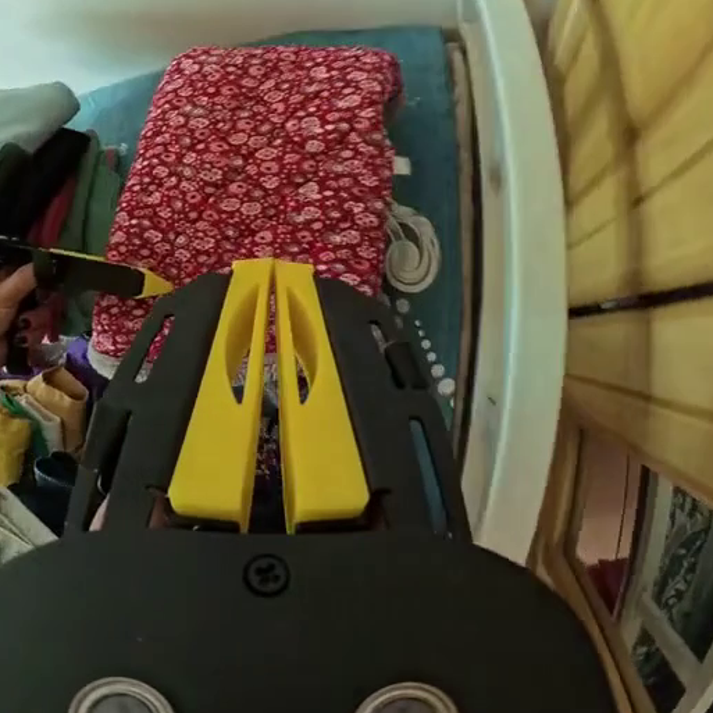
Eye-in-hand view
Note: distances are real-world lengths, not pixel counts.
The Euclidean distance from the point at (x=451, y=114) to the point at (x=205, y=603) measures 53.9 centimeters.
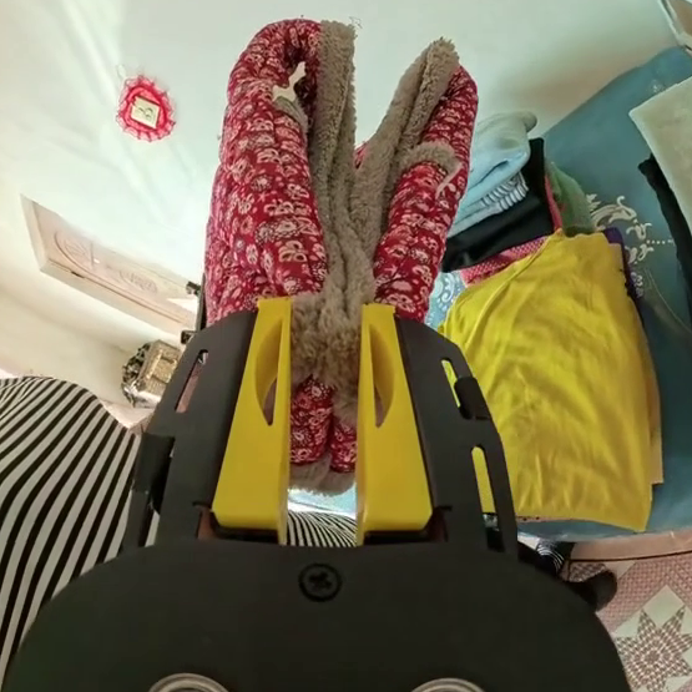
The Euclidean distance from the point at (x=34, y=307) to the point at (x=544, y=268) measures 440.5 centimeters.
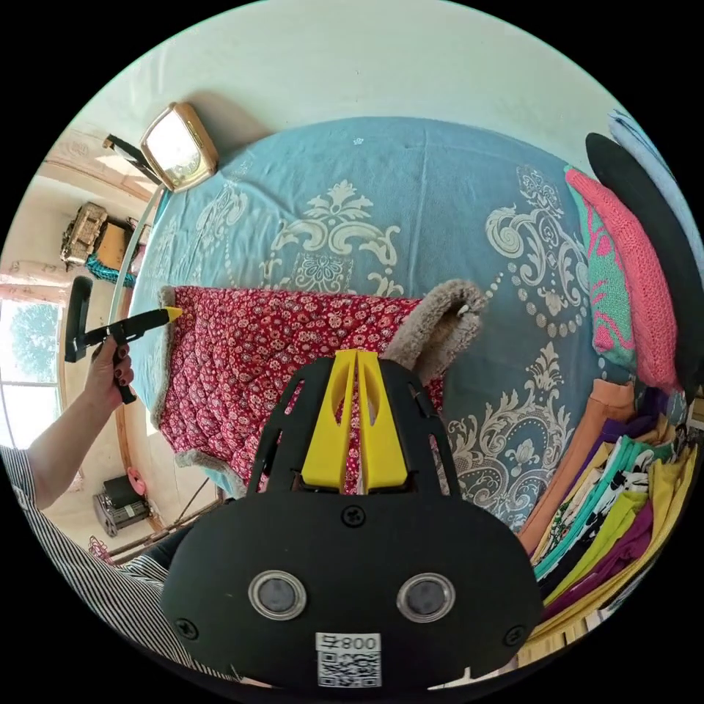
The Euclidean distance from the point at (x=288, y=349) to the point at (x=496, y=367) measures 28.0 centimeters.
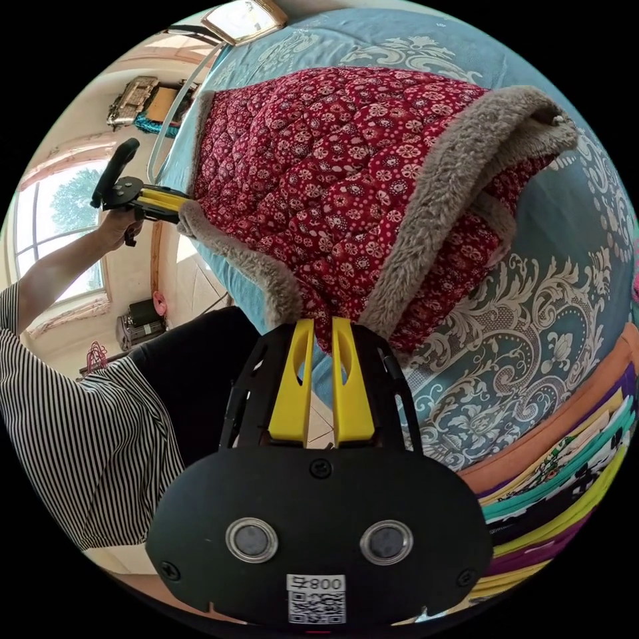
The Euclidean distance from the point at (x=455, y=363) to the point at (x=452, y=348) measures 1.9 centimeters.
